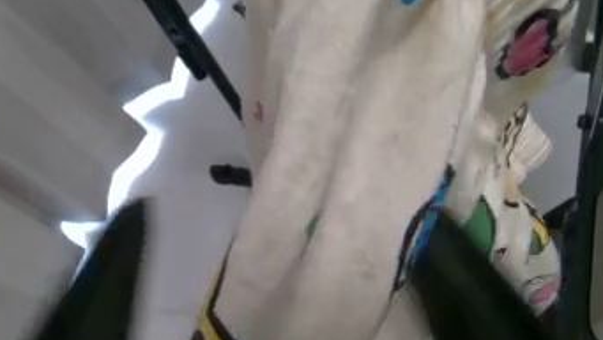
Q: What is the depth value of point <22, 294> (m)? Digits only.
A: 1.1
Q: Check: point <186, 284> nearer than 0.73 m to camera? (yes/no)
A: no
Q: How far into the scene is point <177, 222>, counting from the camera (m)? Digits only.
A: 1.3
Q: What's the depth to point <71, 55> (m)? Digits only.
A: 1.2
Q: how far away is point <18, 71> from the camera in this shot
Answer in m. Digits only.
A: 1.1
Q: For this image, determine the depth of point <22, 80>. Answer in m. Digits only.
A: 1.1
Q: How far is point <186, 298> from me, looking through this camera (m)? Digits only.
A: 1.2
